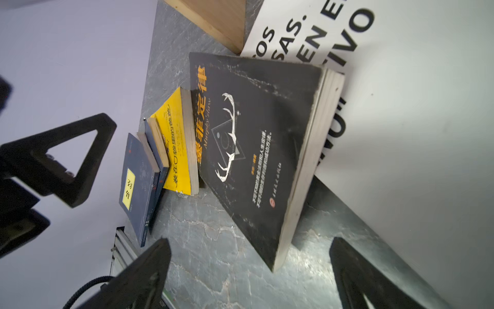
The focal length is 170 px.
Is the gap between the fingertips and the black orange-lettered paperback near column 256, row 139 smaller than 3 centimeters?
No
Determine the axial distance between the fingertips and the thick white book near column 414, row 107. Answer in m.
0.024
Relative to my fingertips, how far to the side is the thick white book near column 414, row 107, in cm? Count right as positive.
+8.4
